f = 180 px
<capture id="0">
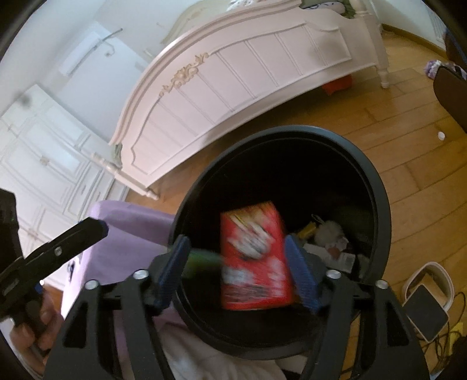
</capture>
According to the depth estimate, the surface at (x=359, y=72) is 76.4cm from the camera.
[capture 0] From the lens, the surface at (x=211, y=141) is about 105.3cm away.
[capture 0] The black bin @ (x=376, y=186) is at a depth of 11.7cm.
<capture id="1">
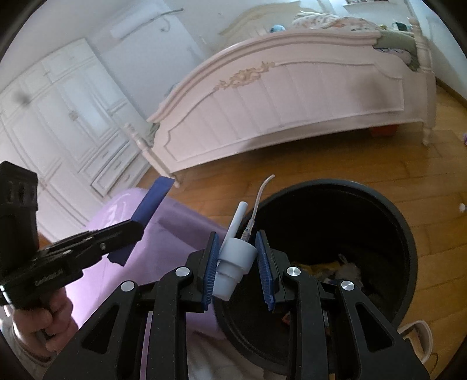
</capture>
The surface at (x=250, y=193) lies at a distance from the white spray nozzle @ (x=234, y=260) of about 94.0cm.
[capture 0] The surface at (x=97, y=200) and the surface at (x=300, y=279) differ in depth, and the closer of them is the surface at (x=300, y=279).
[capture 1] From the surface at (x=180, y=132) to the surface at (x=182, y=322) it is 117.5cm.
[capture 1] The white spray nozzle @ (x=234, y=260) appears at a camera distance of 10.8cm.
